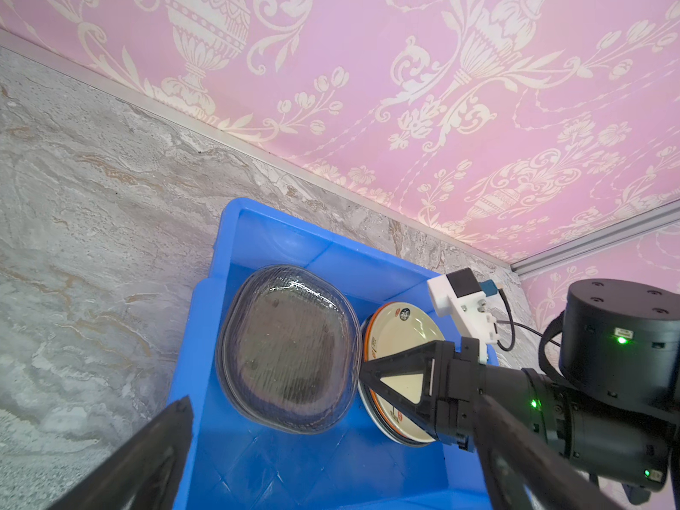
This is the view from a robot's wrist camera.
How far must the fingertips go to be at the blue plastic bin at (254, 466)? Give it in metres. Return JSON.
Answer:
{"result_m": 0.219}
